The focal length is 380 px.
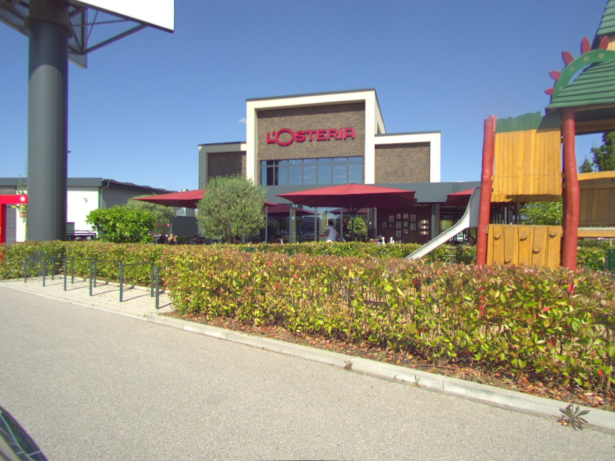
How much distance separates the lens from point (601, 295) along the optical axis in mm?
3196

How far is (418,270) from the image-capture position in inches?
165

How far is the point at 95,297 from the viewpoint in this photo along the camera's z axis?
8.92 m

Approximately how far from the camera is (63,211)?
14082 mm

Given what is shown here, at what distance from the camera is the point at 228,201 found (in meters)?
9.24

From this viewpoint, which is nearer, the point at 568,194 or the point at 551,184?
the point at 551,184

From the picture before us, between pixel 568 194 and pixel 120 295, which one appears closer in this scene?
pixel 568 194

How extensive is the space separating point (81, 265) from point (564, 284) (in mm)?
13155

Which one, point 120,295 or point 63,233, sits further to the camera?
point 63,233

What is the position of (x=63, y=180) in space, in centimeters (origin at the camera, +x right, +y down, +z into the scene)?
(-897, -180, 1409)

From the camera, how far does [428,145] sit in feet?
70.4

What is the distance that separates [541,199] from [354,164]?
1602 centimetres

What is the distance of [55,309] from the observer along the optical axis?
7633 millimetres

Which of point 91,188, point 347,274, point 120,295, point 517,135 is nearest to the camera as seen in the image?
point 347,274

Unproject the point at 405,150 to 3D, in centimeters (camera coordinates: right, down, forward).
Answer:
(557, -446, 2178)

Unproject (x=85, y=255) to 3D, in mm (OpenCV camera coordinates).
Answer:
(-7276, 788, 12538)

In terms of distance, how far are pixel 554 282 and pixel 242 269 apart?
4.01 metres

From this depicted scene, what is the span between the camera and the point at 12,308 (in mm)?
7772

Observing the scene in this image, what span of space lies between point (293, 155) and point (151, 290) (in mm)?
15473

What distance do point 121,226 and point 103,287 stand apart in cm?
285

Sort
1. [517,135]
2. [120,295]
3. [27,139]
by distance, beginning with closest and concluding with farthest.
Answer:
[517,135] → [120,295] → [27,139]

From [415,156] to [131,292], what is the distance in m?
16.9

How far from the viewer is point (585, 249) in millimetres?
5696
